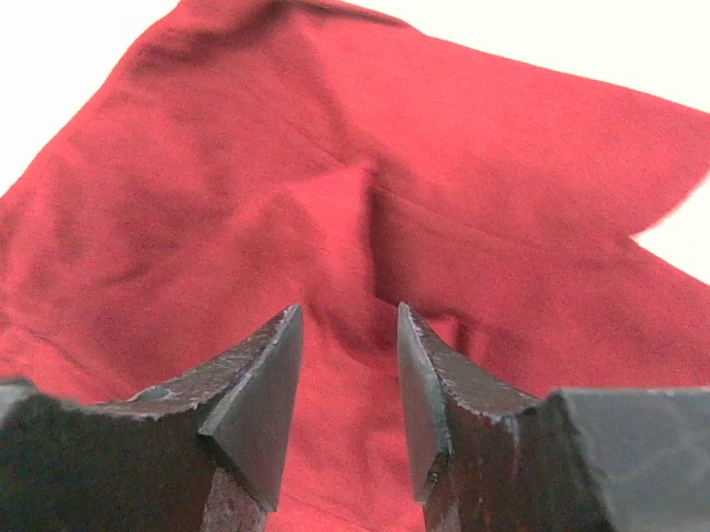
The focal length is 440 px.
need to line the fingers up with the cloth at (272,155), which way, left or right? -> Left
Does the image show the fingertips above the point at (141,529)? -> Yes
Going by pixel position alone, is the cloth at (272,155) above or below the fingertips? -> Above
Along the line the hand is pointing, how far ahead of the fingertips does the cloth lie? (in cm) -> 8cm
